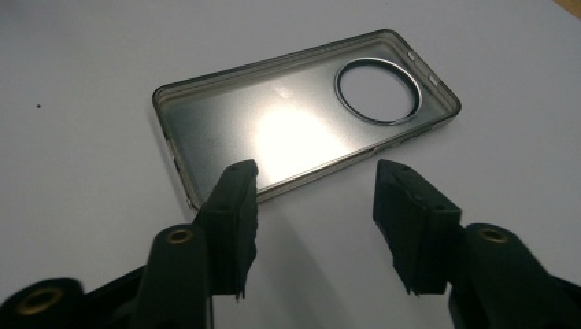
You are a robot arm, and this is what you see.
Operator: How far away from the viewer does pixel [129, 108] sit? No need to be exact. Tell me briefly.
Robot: The estimated depth of pixel [129, 108] from the camera is 0.16 m.
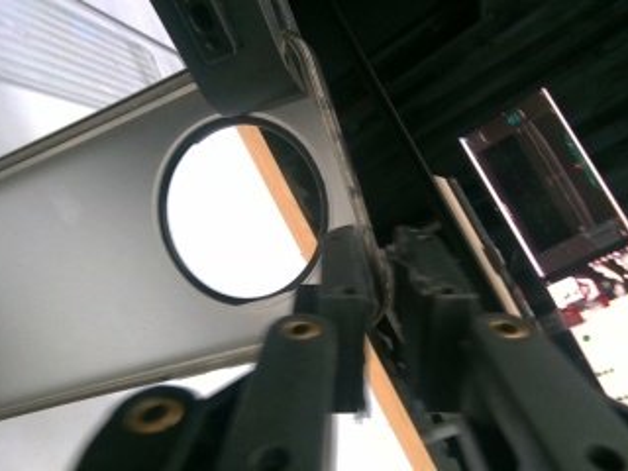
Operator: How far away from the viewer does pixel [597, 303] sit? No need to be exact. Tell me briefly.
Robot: The estimated depth of pixel [597, 303] from the camera is 1.45 m.
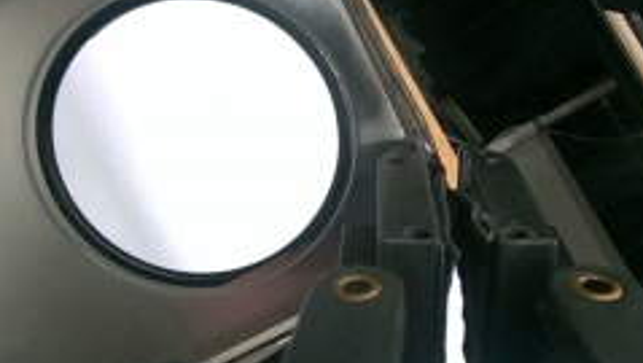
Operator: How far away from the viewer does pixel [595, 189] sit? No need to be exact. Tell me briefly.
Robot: The estimated depth of pixel [595, 189] from the camera is 1.77 m.
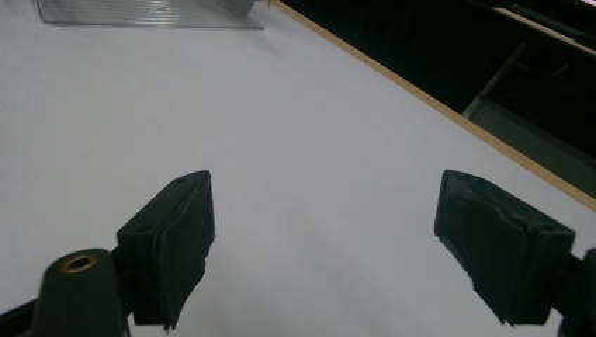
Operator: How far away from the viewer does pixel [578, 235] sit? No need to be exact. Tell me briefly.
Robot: The estimated depth of pixel [578, 235] from the camera is 0.28 m.
